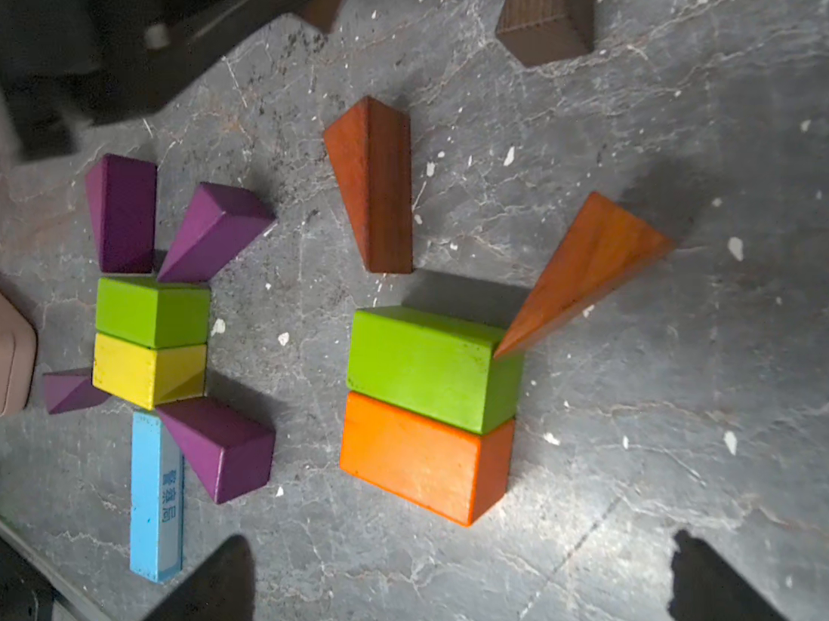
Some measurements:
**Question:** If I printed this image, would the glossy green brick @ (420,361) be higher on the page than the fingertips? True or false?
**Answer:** True

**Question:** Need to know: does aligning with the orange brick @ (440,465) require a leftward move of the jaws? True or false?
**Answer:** True

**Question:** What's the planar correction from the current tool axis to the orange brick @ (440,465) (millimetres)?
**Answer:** left by 12, down by 48

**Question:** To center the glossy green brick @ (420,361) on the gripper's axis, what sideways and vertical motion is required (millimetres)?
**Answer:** left by 20, down by 21

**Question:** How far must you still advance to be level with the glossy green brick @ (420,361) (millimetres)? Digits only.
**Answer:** 86

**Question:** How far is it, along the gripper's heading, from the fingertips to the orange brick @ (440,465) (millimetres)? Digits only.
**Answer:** 67

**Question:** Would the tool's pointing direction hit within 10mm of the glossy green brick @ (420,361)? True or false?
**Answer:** False

